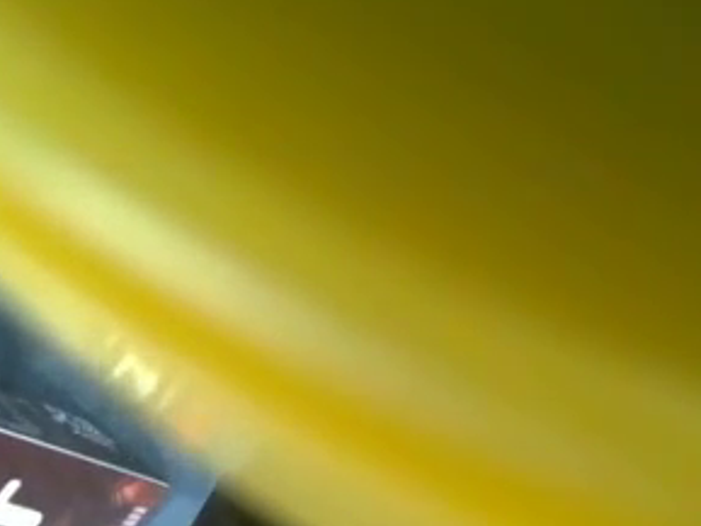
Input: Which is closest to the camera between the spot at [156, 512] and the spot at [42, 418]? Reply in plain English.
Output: The closer one is the spot at [42, 418].
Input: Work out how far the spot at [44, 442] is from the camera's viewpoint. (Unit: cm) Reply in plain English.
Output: It's 19.1 cm away.
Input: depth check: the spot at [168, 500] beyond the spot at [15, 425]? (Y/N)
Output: Y.
